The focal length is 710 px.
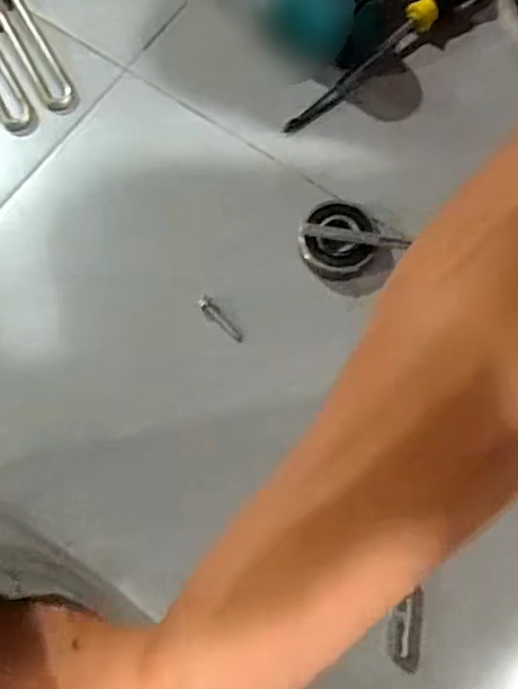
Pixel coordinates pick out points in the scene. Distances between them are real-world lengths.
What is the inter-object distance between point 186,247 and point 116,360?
0.333ft

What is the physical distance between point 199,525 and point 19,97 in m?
0.371

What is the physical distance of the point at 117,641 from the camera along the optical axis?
23.2 centimetres

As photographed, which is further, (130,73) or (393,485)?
(130,73)

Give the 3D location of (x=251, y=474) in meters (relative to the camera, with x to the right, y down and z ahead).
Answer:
(-0.005, 0.091, 0.500)

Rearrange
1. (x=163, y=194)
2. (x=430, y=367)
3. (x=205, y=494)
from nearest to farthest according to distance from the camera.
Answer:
(x=430, y=367)
(x=205, y=494)
(x=163, y=194)

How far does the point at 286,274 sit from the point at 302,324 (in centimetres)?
4.1

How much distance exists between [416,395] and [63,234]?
1.296 feet

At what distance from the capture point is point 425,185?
0.553 meters

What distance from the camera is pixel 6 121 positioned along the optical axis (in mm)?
574

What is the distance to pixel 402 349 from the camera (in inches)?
8.42

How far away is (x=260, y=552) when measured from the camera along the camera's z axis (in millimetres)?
221

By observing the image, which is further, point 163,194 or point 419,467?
point 163,194

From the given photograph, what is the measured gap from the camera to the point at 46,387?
1.676 ft

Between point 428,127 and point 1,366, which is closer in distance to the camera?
point 1,366

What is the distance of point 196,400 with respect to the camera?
0.518 m

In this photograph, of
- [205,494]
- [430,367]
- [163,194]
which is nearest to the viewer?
[430,367]

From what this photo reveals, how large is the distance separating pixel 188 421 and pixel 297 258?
147 mm

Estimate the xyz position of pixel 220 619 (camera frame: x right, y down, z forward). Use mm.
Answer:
(-12, 84, 218)

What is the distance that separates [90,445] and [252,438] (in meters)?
0.115

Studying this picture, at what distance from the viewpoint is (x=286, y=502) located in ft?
0.737

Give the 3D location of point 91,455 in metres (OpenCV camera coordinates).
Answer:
(-0.117, 0.078, 0.497)

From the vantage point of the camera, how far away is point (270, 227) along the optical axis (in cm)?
54.2
